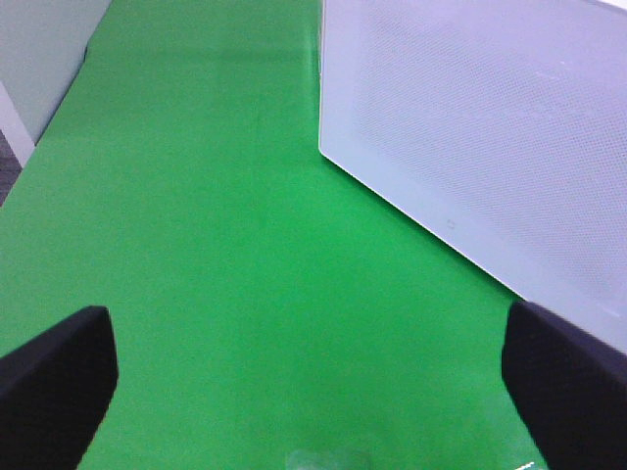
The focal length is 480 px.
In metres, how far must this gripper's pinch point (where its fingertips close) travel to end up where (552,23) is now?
0.214

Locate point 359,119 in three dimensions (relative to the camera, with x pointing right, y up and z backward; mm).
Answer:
(43, 86, -441)

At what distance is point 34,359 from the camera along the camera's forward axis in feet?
0.294

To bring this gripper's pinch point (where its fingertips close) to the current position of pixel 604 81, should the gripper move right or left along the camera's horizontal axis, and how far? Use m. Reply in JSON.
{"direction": "right", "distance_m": 0.140}

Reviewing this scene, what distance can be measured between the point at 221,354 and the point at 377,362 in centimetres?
12.0

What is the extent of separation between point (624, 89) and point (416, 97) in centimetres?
14.8

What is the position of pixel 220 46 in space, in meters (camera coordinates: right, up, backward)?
(-0.132, 0.243, -0.706)

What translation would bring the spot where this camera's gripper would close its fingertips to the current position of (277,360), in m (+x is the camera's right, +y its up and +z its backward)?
(-0.026, -0.081, -0.251)

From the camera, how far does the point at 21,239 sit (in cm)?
46.7

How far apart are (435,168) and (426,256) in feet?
0.317

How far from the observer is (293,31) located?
727 mm

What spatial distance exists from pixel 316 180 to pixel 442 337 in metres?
0.206

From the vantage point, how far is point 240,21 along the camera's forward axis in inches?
29.88

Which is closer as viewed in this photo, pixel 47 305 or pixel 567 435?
pixel 567 435

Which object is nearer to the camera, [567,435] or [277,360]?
[567,435]

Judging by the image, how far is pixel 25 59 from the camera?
61.3 centimetres

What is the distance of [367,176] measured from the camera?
463mm

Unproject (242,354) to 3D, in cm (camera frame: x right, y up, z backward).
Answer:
(-5.4, -11.0, -37.6)

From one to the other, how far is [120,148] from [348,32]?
0.303m

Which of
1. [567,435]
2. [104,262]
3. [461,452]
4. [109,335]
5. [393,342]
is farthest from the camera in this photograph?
[104,262]

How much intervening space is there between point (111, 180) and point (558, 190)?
0.429 m

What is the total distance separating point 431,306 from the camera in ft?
1.308

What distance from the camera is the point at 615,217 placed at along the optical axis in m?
0.262

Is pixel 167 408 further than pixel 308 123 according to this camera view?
No

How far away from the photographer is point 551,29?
0.247 metres

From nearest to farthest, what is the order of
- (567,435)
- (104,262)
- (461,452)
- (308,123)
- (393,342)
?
(567,435), (461,452), (393,342), (104,262), (308,123)

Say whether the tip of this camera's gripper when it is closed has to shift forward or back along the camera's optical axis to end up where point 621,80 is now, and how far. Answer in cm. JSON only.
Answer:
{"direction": "forward", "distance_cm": 10.7}
